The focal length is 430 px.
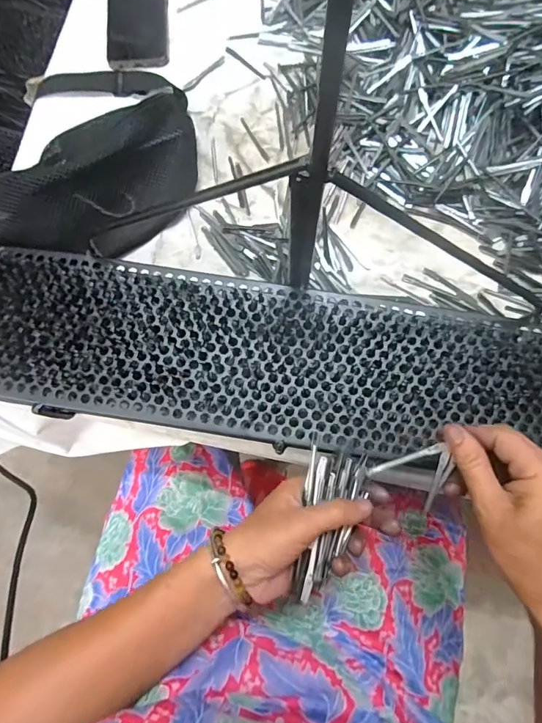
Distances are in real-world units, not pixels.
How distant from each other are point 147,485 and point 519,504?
0.361m

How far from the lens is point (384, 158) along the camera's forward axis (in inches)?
19.25

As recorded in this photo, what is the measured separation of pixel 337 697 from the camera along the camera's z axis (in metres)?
0.307

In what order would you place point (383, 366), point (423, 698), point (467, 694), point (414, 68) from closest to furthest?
point (383, 366)
point (423, 698)
point (414, 68)
point (467, 694)

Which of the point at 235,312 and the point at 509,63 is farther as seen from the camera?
the point at 509,63

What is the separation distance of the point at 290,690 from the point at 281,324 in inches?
10.73

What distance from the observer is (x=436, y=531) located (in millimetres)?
488

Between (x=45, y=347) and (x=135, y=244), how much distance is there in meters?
0.152

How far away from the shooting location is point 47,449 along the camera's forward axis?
1.627 feet

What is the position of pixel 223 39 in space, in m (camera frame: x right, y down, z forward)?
(-0.061, -0.415, 0.536)

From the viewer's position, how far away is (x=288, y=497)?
1.123 ft

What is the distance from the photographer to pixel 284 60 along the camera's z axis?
0.529 metres

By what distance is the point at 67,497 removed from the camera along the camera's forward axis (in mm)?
1028

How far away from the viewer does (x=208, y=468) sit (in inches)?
19.94

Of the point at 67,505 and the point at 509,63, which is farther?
the point at 67,505

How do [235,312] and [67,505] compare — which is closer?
[235,312]

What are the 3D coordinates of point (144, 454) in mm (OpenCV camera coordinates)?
(-142, 104, 503)

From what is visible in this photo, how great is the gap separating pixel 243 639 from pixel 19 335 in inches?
12.28

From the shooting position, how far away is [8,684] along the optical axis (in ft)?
0.955

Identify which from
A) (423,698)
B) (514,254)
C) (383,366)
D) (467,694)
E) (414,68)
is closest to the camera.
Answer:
(383,366)

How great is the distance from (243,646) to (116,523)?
202 millimetres

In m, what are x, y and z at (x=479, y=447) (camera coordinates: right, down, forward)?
(0.142, 0.058, 0.293)
